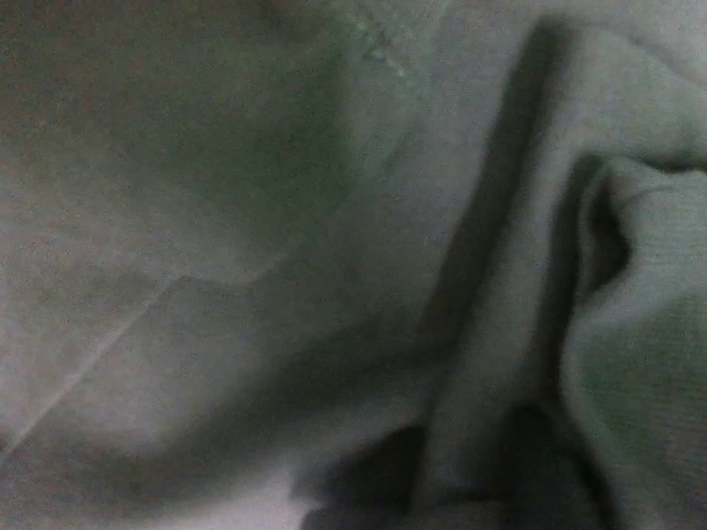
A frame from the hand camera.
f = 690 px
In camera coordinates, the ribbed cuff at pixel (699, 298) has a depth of 5.0 inches.
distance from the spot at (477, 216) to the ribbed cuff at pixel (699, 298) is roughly 1.8 inches
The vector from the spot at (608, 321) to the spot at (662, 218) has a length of 0.8 inches.
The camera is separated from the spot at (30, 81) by 4.7 inches.
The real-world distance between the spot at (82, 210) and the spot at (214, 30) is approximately 1.5 inches.
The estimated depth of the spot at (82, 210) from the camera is 4.9 inches.
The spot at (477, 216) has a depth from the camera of 5.2 inches.
